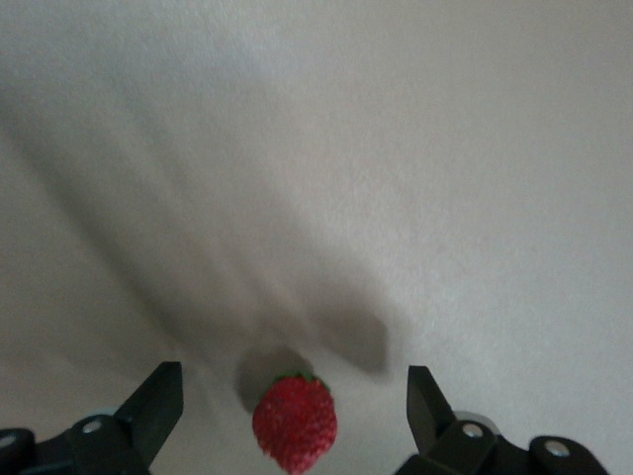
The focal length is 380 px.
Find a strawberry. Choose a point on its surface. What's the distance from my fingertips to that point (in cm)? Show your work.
Where the fingertips would meet: at (295, 386), depth: about 16.4 cm
Strawberry: at (293, 416), depth: about 13.9 cm
Ahead = object depth - fingertip depth = 13.9 - 16.4 = -2.5 cm
Right of the fingertips: about 0.1 cm
Down from the fingertips: about 0.1 cm
Total distance = sqrt(ahead^2 + right^2 + down^2) = sqrt((-2.5)^2 + 0.1^2 + 0.1^2) = 2.5 cm
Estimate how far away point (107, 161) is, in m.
0.136
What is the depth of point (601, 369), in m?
0.169
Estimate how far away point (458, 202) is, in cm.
15.1
